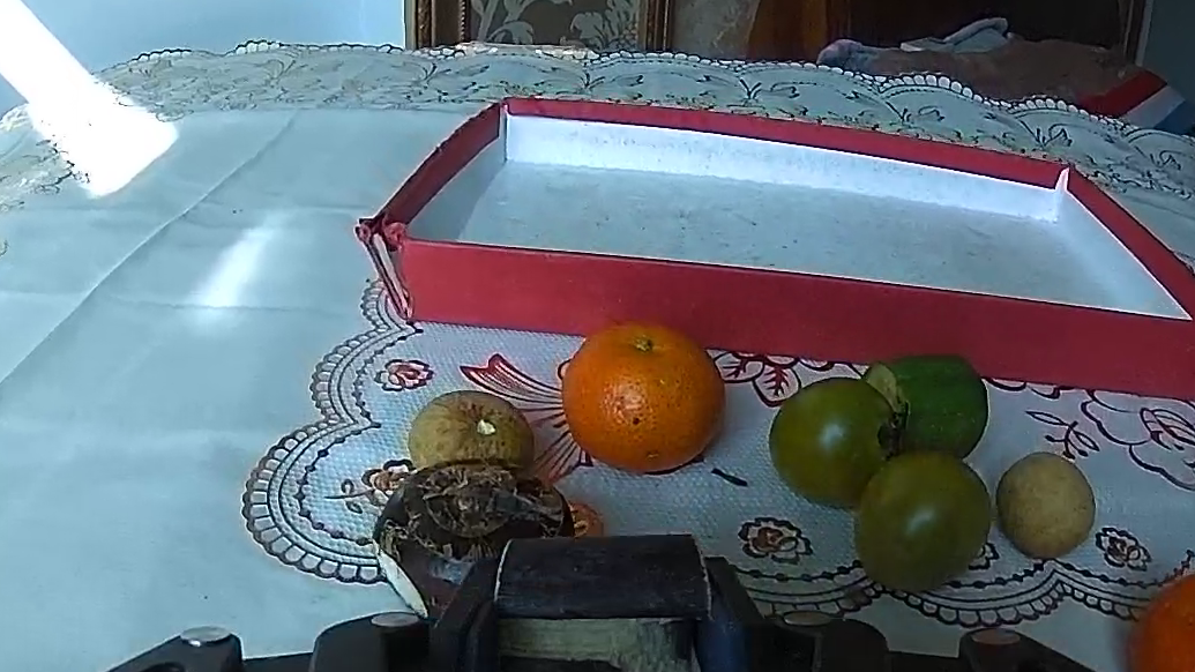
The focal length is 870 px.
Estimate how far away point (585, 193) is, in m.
0.406
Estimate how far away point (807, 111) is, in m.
0.587
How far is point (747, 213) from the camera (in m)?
0.398
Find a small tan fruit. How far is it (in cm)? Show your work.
Position in the image: (464, 423)
Edge pixels: (410, 428), (531, 432)
Size in the image = √((531 - 410)² + (432 - 428)²) = 121 px
Physical size ≈ 3.0 cm
Depth = focal length · physical size / size in the image = 870 · 3.0 / 121 = 21.6 cm
